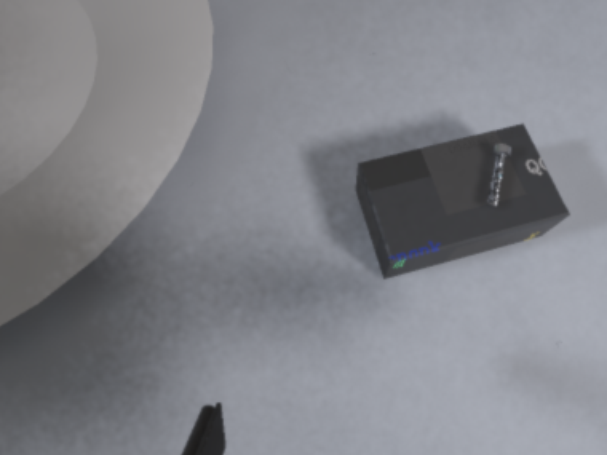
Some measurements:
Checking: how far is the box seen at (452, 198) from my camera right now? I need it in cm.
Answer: 13.7 centimeters
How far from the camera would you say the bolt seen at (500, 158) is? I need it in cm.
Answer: 13.6 centimeters
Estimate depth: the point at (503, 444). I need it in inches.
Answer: 5.2 inches
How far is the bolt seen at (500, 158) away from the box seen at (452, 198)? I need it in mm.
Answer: 21 millimeters
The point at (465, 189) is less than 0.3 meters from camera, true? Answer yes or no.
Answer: yes
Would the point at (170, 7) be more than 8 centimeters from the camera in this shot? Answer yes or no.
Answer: yes
